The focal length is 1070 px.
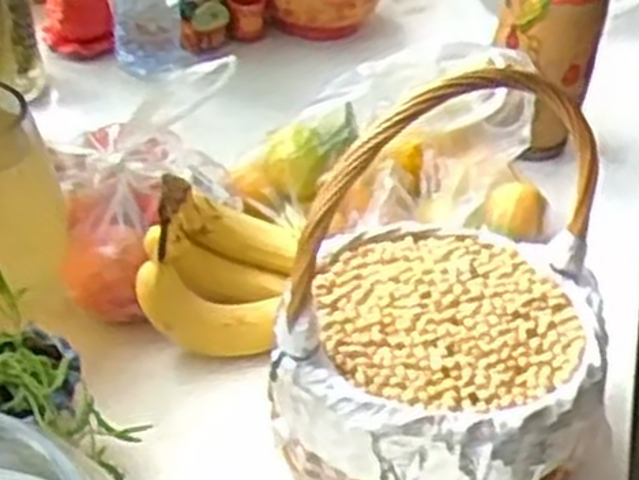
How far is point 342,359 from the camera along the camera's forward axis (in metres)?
0.628

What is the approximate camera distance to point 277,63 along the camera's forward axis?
3.937 feet

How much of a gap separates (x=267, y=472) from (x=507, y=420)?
0.172m

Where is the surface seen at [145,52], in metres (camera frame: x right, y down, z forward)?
(-0.177, -0.190, 1.085)

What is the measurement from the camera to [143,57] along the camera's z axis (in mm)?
1088

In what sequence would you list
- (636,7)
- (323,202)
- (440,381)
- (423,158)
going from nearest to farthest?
(323,202) → (440,381) → (423,158) → (636,7)

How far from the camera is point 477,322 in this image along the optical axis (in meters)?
0.649

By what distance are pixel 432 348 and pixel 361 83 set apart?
1.017ft

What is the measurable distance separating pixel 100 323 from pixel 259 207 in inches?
6.21

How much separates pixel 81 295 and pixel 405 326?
0.243m

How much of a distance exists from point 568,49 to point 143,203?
41.9 cm

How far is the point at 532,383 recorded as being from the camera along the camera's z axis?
621 millimetres

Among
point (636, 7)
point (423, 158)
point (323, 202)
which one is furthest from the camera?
point (636, 7)

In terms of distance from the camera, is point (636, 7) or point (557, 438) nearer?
point (557, 438)

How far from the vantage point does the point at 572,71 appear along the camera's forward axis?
0.975m

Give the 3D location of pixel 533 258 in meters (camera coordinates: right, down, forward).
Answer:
(0.142, 0.012, 0.715)

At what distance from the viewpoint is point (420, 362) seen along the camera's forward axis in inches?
24.57

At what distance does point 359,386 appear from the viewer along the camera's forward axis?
23.81 inches

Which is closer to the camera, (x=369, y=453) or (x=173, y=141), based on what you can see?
(x=369, y=453)

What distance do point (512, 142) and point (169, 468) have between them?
37.8 centimetres

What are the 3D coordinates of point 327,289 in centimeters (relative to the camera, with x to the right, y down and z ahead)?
(0.5, 3.2, 68.7)

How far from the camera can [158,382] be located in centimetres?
75.0

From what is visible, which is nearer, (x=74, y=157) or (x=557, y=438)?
(x=557, y=438)
